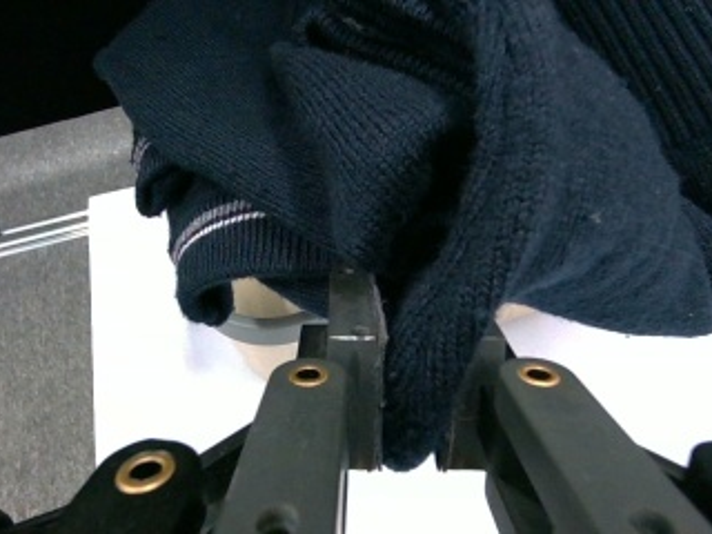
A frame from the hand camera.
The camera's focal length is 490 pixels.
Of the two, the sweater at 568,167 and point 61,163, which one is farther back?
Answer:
point 61,163
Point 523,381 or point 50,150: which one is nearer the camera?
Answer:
point 523,381
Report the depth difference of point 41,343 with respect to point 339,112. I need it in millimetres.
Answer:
897
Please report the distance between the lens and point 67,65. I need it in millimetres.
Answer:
1054
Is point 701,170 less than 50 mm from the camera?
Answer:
no
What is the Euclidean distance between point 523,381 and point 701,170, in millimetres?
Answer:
80
